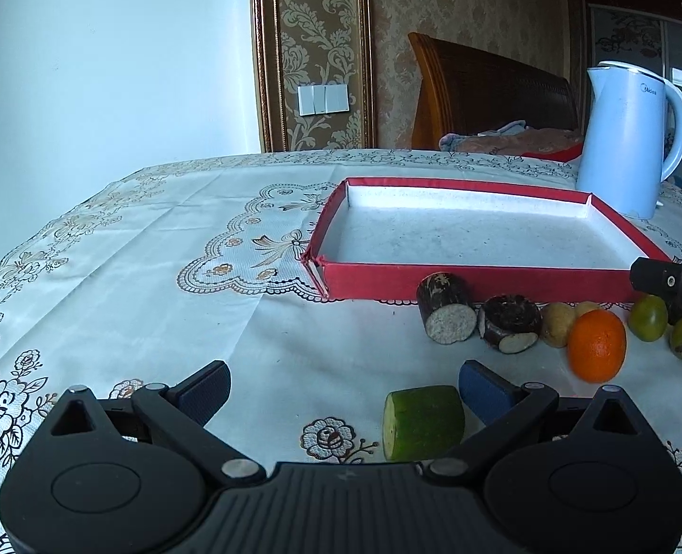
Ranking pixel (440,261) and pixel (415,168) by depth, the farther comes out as pixel (415,168).
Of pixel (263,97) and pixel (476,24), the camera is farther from pixel (476,24).
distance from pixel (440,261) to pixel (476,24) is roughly 64.9 in
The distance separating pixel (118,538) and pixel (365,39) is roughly 48.6 in.
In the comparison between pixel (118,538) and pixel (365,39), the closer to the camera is pixel (118,538).
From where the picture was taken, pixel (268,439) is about 6.1 in away.
